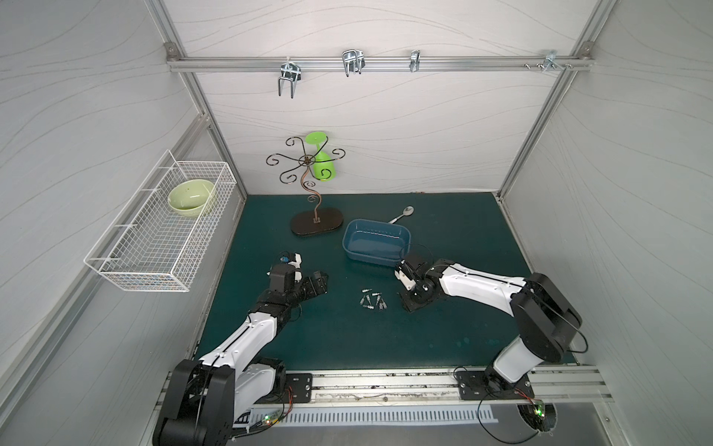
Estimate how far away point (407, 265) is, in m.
0.736
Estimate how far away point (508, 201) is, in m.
1.258
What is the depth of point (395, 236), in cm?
108.8
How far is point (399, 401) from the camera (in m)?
0.739
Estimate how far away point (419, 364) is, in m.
0.792
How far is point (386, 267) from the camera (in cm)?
100.0
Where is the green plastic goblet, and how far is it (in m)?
(323, 169), 0.846 m
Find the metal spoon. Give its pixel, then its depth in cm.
(408, 210), 116.1 cm
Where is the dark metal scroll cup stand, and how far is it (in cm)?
(306, 225), 109.3 cm
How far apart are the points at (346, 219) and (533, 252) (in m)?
0.761
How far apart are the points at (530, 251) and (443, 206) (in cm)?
38.8
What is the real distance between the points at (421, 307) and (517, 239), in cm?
60.4
